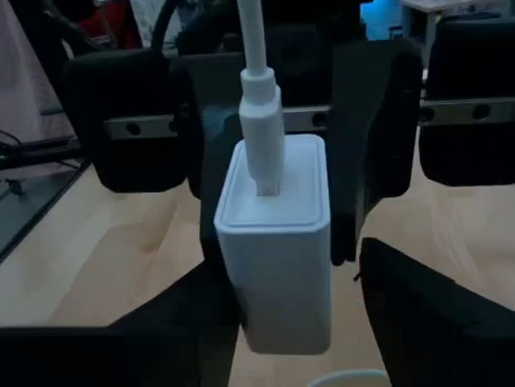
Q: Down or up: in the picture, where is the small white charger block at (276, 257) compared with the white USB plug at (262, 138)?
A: Down.
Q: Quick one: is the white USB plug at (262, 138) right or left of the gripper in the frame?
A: Left.
